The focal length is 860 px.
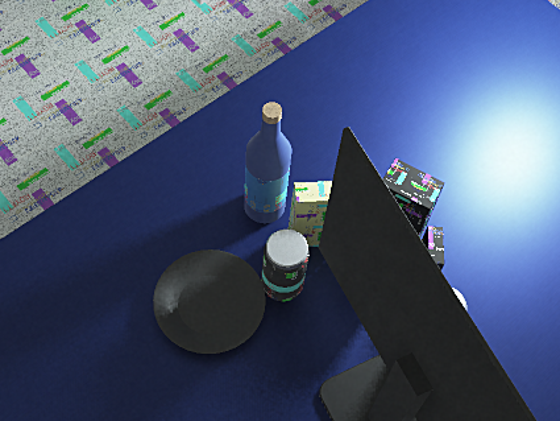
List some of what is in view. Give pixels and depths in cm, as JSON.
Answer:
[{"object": "plate", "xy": [208, 301], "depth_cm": 148.5}, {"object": "bottle", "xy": [266, 168], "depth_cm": 140.6}, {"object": "jar", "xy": [285, 264], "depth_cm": 137.7}, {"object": "monitor", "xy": [428, 370], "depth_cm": 114.0}]

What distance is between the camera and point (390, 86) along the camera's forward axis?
173.9cm

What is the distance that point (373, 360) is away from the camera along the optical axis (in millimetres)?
1444

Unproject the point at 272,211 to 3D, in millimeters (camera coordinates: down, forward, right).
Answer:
(2, 1536, -14)

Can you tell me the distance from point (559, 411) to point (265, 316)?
51.1 cm

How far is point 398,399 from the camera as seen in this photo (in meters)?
1.217

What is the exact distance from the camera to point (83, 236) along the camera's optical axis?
153.6 cm

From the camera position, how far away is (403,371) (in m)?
1.156

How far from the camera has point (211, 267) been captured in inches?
59.49

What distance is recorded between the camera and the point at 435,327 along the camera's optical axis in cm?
106.4

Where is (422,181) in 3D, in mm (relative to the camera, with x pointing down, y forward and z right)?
(-48, 1429, 236)

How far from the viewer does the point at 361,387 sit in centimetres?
142.1

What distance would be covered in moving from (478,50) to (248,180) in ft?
2.094

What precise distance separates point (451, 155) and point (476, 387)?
2.385 ft

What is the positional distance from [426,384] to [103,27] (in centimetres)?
204.7
